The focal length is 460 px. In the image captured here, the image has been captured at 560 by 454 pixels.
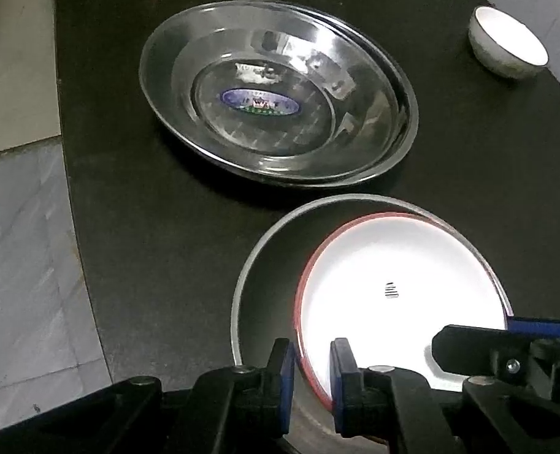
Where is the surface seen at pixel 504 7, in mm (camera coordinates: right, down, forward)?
(272, -276, 470)

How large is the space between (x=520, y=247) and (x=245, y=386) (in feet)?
0.833

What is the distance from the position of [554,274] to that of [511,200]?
0.209 ft

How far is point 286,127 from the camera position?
27.5 cm

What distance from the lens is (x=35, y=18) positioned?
133.4 centimetres

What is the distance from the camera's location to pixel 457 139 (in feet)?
1.064

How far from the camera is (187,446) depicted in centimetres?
6.9

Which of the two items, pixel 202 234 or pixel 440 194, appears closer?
pixel 202 234

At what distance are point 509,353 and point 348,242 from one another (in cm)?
7.3

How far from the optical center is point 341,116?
0.951 ft

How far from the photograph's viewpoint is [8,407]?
0.777m

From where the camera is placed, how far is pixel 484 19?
0.382 meters

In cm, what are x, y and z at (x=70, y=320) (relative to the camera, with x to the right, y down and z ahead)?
(-45.6, 19.8, 90.7)

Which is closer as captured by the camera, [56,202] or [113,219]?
[113,219]

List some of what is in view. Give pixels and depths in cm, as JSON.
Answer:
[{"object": "steel bowl", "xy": [265, 266], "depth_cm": 18.1}, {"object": "black table", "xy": [521, 185], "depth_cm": 31.9}, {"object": "small white bowl", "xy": [509, 49], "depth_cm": 37.9}]

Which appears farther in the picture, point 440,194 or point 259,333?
point 440,194

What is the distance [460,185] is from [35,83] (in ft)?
4.308

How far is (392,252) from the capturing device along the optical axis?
0.596 feet
